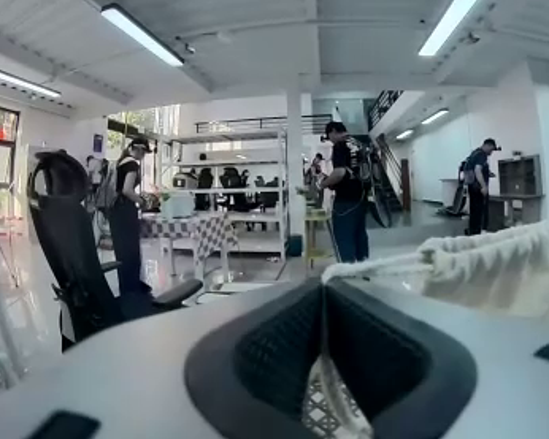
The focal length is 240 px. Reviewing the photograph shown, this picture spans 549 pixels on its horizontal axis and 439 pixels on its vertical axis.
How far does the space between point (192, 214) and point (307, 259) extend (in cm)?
129.8

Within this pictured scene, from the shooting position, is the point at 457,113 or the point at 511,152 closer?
the point at 511,152

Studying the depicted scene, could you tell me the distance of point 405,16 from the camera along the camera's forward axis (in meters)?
1.712

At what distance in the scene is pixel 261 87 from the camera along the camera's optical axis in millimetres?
3650

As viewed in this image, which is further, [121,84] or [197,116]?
[197,116]

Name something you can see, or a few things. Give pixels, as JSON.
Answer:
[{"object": "string", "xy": [373, 268]}, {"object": "bag", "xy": [513, 262]}]

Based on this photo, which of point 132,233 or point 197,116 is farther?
point 197,116

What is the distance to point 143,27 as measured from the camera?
171.9 cm

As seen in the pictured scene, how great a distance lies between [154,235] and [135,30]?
1946 mm

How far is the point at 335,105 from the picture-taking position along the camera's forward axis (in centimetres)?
487.0

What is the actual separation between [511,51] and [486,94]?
124.2 centimetres

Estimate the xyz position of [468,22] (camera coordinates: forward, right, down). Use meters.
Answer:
(1.551, 2.194, -2.179)

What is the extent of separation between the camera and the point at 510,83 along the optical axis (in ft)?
7.460

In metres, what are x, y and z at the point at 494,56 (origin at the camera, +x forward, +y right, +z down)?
(2.017, 3.182, -2.252)

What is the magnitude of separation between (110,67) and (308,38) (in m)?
3.060

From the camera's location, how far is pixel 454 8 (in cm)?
108.1

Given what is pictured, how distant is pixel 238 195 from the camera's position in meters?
4.317

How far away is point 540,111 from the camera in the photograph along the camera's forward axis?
191.1cm
